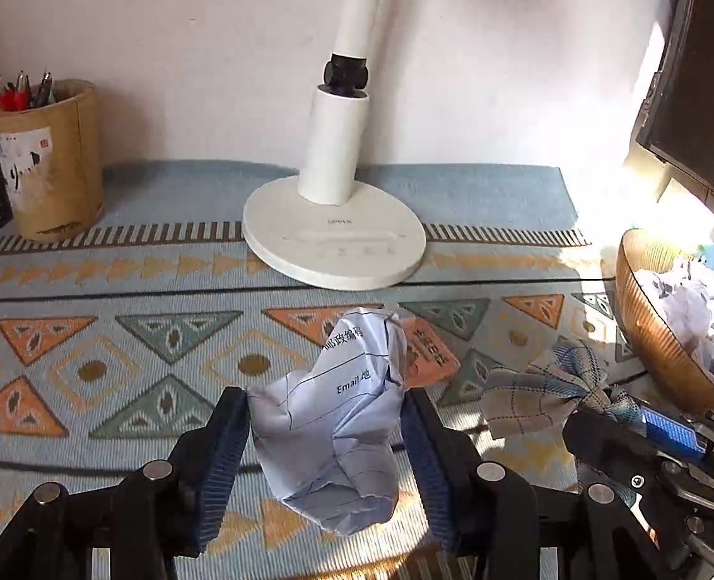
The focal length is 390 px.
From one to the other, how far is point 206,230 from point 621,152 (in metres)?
0.60

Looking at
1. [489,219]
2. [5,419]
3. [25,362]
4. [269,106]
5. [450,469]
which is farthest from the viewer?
[489,219]

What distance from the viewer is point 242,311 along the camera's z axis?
24.7 centimetres

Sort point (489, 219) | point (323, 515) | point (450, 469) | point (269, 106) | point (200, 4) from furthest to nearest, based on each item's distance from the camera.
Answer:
point (489, 219) > point (269, 106) > point (200, 4) > point (323, 515) > point (450, 469)

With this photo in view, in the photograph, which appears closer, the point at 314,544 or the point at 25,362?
the point at 314,544

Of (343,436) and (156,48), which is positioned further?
(156,48)

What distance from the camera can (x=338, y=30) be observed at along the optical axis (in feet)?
0.82

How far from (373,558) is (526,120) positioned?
46.9 cm

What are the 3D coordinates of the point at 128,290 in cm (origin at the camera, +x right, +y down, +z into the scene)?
(-15.8, 0.0, 23.6)

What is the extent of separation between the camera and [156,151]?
1.088 feet

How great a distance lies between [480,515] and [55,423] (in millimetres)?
208

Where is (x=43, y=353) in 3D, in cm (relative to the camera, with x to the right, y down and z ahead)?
(-19.4, 3.9, 18.1)

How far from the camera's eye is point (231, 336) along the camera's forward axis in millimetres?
230

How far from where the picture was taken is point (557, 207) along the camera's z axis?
460 millimetres

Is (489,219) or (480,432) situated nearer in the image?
(480,432)

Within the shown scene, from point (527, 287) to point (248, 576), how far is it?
321 mm

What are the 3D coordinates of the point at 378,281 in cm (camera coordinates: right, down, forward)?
(1.6, -0.6, 28.1)

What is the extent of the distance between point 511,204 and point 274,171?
0.28 m

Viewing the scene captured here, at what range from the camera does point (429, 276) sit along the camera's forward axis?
1.048 feet

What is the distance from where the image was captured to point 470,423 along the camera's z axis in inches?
8.67

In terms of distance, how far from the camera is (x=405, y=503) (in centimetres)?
17.5

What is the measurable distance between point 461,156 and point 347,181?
177mm

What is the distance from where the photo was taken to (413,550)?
0.16m
